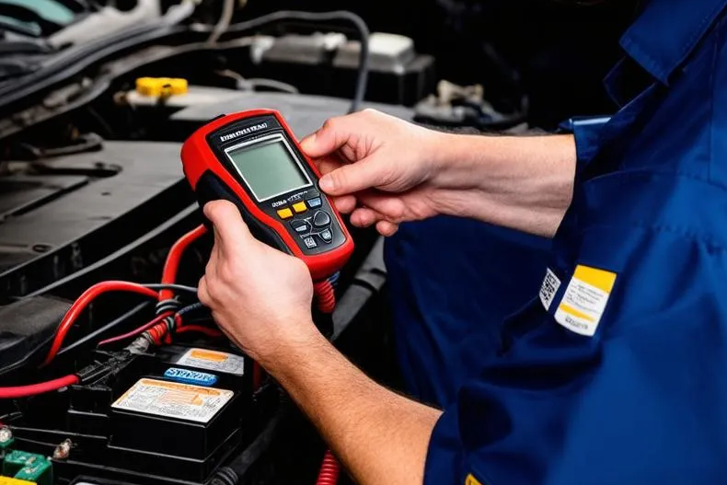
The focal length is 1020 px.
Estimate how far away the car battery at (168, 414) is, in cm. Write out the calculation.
Edges: (110, 406), (238, 426)
Actual size ≈ 9.8 cm
Size in pixels = √((238 − 110)² + (426 − 406)²) = 130 px
Distance from the camera = focal length × actual size ÷ size in pixels = 1020 × 9.8 ÷ 130 = 76.9 cm
